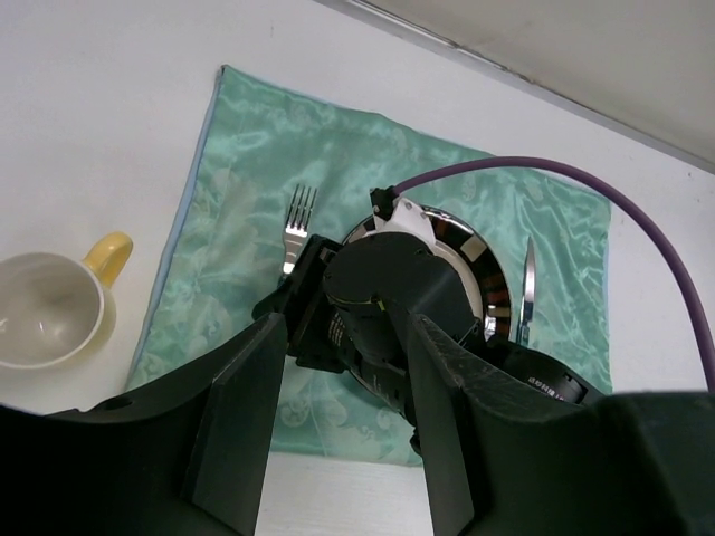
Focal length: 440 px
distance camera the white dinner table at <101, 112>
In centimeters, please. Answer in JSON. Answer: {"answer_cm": 42.3}
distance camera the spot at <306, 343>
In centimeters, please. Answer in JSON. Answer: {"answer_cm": 32.7}
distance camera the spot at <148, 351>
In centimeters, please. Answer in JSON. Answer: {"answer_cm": 39.0}
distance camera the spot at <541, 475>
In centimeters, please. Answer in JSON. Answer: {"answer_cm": 4.7}
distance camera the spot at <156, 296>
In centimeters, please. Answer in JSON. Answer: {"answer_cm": 40.3}
